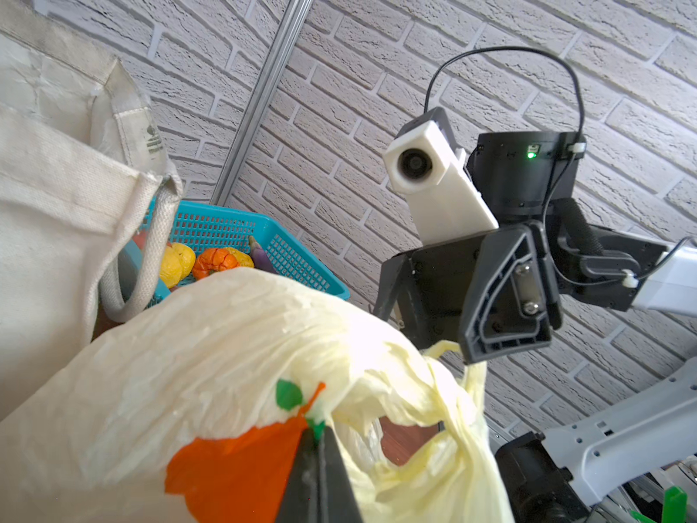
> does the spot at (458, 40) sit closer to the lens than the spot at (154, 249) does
no
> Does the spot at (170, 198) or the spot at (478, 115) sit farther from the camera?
the spot at (478, 115)
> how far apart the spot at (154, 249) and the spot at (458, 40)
26.3 in
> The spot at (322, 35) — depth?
26.5 in
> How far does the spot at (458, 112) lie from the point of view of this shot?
24.9 in
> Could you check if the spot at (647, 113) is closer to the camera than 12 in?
no
